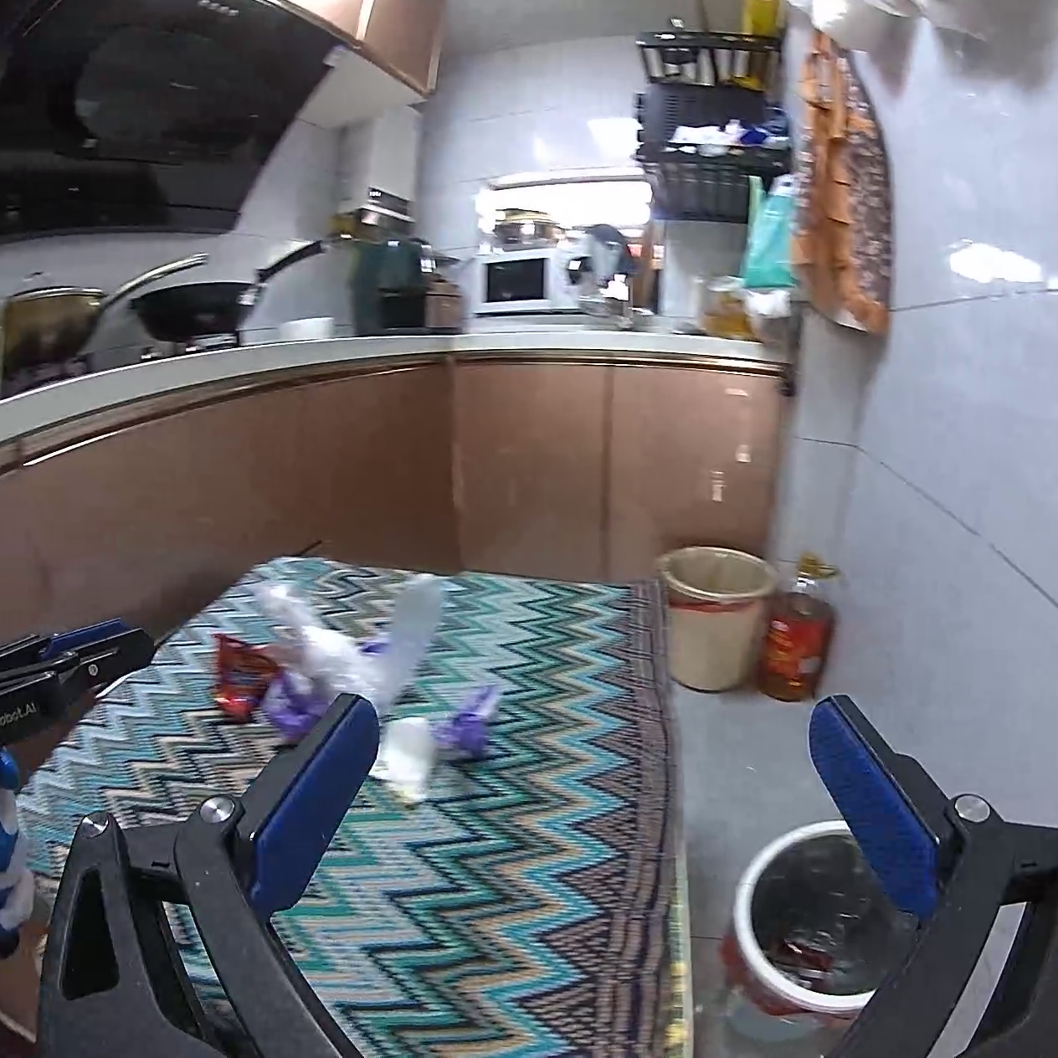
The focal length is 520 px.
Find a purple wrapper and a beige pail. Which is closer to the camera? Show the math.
Purple wrapper: pixel (469, 724), depth ≈ 37.4 cm
Beige pail: pixel (716, 619), depth ≈ 109.3 cm
Depths: 37.4 < 109.3
Answer: purple wrapper
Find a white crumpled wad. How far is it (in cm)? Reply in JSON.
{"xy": [410, 753], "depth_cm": 35.5}
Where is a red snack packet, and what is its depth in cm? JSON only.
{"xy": [238, 670], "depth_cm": 39.0}
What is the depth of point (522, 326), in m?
1.77
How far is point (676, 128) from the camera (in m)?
1.03
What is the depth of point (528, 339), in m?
1.28
